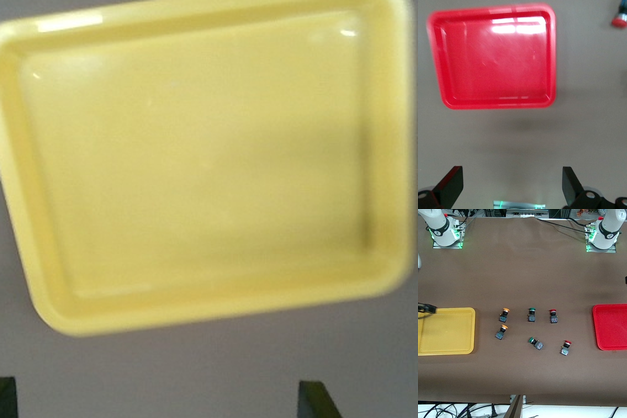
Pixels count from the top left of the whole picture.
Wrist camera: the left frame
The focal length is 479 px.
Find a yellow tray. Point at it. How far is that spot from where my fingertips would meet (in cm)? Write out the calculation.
Where the fingertips would meet: pixel (162, 390), depth ≈ 16.4 cm
Yellow tray: pixel (204, 153), depth ≈ 40.8 cm
Forward = object depth - fingertip depth = 40.8 - 16.4 = 24.4 cm
Right of the fingertips ≈ 1.9 cm
Down from the fingertips ≈ -11.3 cm
Distance = √(forward² + right² + down²) = √(24.4² + 1.9² + (-11.3)²) = 27.0 cm
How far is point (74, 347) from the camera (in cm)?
45.8
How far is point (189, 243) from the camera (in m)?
0.43
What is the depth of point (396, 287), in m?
0.45
